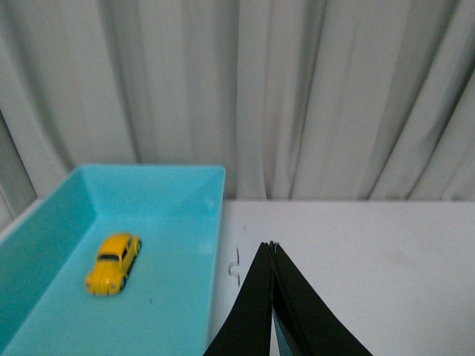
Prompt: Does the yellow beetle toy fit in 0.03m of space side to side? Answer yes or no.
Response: No.

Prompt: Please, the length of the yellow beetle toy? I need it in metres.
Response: 0.089m.

